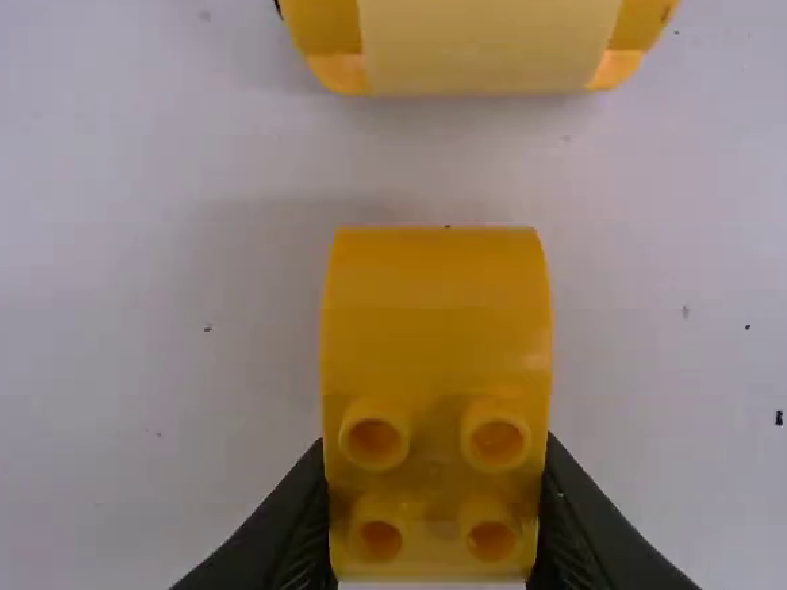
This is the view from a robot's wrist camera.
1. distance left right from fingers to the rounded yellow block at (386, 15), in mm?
left 6 millimeters
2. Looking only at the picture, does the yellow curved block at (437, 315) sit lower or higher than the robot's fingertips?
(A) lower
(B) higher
B
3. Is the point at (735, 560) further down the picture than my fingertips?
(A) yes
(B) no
A
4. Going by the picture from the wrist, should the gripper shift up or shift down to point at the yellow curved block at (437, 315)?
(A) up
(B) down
A
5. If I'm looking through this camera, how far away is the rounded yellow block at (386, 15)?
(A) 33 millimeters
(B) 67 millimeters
B
